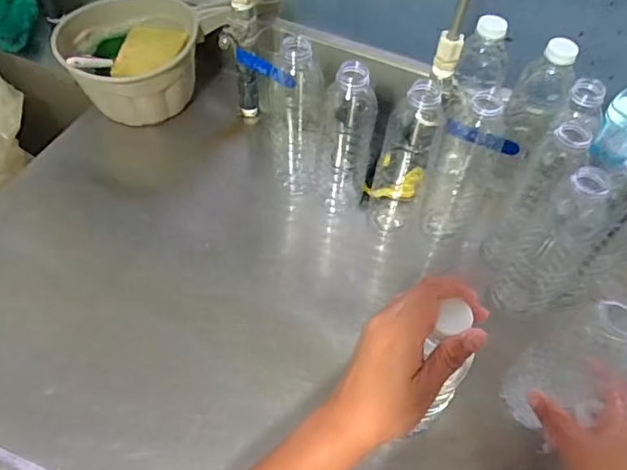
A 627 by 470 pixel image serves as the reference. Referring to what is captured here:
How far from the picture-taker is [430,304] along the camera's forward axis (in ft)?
1.151

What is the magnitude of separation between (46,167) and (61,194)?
2.02 inches

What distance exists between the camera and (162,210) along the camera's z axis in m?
0.685

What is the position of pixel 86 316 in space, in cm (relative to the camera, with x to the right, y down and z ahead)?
(-24.6, 8.9, 59.1)

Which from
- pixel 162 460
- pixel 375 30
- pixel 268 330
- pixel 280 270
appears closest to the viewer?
pixel 162 460

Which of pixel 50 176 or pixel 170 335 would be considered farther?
pixel 50 176

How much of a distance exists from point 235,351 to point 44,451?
194 mm

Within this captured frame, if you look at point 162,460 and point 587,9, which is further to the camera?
point 587,9

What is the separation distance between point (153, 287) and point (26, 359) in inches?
5.61

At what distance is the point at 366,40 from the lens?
2.617 ft

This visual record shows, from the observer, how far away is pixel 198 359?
568 mm

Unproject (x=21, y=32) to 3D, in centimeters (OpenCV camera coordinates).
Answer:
(-44.4, -30.9, 83.3)

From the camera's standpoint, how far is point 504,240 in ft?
1.971

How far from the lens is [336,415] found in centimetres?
36.2

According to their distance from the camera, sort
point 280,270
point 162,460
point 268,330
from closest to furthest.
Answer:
1. point 162,460
2. point 268,330
3. point 280,270

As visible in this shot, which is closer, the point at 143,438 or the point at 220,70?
the point at 143,438

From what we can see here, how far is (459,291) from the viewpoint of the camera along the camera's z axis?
1.179ft

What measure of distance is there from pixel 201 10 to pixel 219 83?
0.439ft

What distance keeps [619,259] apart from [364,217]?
29.8 centimetres

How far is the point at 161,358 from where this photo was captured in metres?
0.570

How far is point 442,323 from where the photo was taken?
0.358 meters

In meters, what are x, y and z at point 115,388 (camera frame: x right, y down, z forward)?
(-0.198, 0.154, 0.546)

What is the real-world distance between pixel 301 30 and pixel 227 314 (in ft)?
1.292
